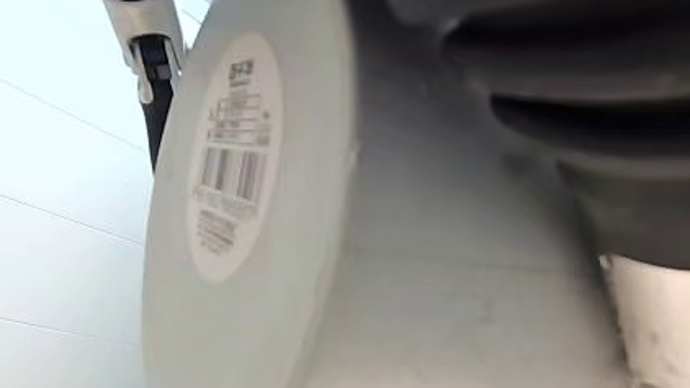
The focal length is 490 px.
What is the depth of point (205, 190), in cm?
8.8
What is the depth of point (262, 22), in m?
0.080
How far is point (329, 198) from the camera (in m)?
0.063
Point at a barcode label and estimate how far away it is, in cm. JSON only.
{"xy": [228, 153], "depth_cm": 8.3}
